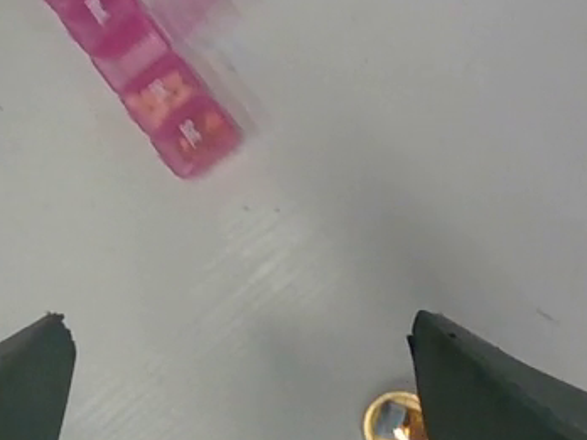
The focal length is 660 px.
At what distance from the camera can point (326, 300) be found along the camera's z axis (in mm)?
340

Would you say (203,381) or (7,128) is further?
(7,128)

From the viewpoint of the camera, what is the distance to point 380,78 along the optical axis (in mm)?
353

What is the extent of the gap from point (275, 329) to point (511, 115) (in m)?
0.163

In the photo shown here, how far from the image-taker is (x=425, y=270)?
1.111 ft

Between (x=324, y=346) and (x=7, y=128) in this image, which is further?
(x=7, y=128)

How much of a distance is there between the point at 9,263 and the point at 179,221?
0.323 ft

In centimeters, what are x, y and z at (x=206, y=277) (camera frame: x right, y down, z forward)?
(-4.6, 3.0, 34.5)

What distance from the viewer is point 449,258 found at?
339 mm

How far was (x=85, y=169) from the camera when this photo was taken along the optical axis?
0.356 meters

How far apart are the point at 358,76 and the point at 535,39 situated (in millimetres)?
92

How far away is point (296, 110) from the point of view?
35.4 cm

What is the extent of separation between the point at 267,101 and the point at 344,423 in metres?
0.173

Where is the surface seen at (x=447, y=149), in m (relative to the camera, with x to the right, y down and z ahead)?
(0.079, -0.036, 0.346)

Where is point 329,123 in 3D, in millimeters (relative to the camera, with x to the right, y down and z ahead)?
(19, -50, 352)

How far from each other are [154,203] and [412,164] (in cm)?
13.7

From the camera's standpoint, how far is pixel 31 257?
1.154ft

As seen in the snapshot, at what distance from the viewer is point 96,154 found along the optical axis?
0.357 meters

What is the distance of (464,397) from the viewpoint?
11.7 centimetres

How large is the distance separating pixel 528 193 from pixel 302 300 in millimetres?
126
